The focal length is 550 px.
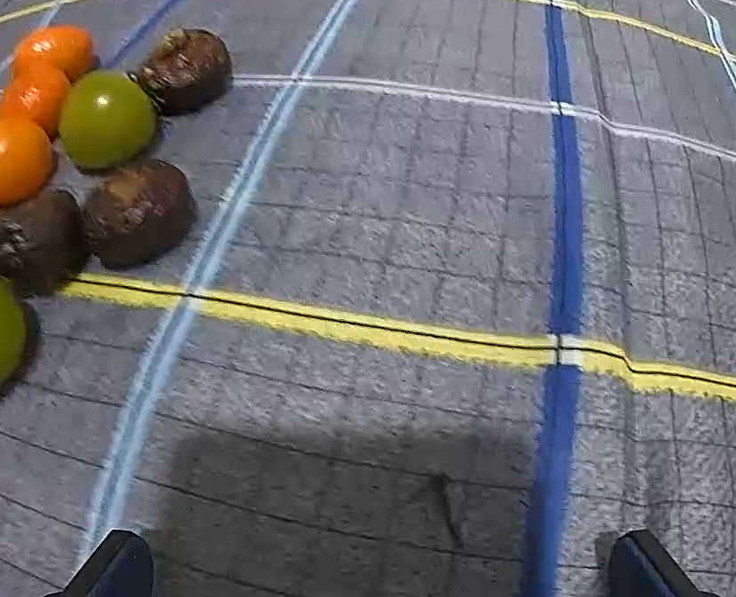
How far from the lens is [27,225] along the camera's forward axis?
0.136m

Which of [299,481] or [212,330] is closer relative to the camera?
[299,481]

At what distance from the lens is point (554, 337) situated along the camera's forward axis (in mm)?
138

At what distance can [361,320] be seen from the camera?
144 millimetres

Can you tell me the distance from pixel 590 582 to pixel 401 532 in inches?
1.79

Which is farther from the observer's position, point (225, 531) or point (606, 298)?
point (606, 298)

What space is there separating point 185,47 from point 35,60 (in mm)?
79

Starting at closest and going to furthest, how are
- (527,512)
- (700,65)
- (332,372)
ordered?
1. (527,512)
2. (332,372)
3. (700,65)

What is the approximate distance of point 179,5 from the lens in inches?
10.39

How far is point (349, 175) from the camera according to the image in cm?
17.5

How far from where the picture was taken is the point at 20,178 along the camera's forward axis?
0.168m

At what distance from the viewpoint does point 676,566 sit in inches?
3.11

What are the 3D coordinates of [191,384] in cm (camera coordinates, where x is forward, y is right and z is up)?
(13.6, -4.6, -2.2)

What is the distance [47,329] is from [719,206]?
23.0 cm

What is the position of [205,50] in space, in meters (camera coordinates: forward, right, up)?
(0.192, -0.063, 0.099)

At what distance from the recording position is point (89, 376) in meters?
0.139

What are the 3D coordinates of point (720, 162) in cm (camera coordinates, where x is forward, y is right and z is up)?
(18.0, 13.9, 5.9)

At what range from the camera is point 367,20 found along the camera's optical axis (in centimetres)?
23.7

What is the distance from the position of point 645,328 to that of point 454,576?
0.284 feet

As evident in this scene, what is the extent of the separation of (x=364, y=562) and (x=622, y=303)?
9.9cm

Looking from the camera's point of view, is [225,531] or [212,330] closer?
[225,531]

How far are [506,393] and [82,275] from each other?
0.436 ft

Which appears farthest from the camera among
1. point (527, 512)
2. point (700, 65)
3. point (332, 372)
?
point (700, 65)
